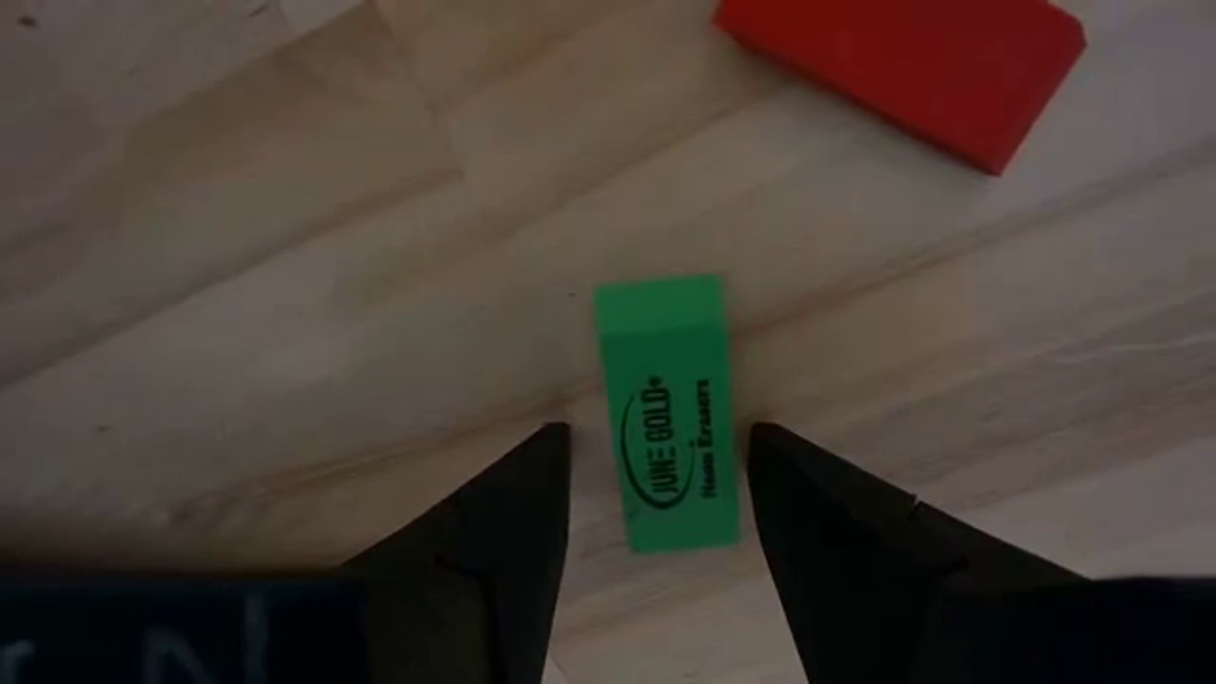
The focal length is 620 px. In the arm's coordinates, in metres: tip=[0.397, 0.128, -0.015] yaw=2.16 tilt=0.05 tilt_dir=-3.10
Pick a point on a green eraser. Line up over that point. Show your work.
Green eraser: pixel (667, 413)
Where the gripper would land: (668, 455)
Error right in the picture: about -0.001 m
Error up in the picture: about 0.011 m
Picture right, in the arm's axes = (cos(yaw), sin(yaw)) = (cos(2.16), sin(2.16)) = (-0.556, 0.831)
Picture up, in the arm's axes = (-sin(yaw), cos(yaw)) = (-0.831, -0.556)
Move = error right * picture right + error up * picture up = -0.001 * (-0.556, 0.831) + 0.011 * (-0.831, -0.556) = (-0.009, -0.007) m
Goal = tip + move = (0.397, 0.128) + (-0.009, -0.007) = (0.388, 0.121) m
Distance to move = sqrt((-0.009)^2 + (-0.007)^2) = 0.011 m
Lined up already (within 0.02 m)? 0.011 < 0.02, so yes
